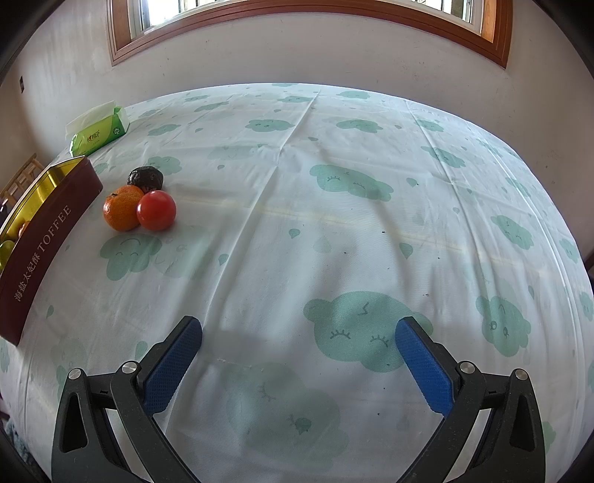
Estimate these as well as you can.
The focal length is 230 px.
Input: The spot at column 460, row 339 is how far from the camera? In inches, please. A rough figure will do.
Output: Around 4 in.
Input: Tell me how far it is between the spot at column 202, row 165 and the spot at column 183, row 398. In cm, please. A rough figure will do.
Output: Around 20 cm.
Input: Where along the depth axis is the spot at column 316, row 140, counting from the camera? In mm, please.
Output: Around 233 mm.
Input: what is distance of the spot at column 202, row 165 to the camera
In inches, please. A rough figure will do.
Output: Around 8 in.
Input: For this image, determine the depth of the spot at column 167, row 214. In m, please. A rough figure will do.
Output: Around 0.14 m.
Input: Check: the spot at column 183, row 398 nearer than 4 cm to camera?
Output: No.
